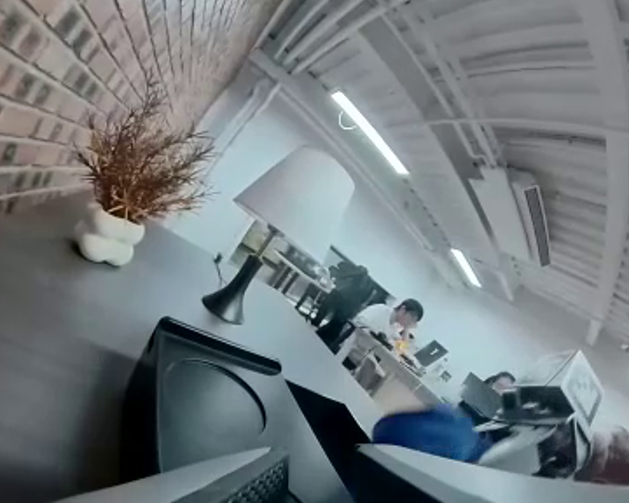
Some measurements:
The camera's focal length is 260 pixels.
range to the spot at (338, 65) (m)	2.671
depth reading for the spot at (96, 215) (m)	0.341
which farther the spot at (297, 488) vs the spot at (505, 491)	spot at (297, 488)
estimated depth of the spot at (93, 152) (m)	0.321
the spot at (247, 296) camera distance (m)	0.752
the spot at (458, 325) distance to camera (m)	4.142
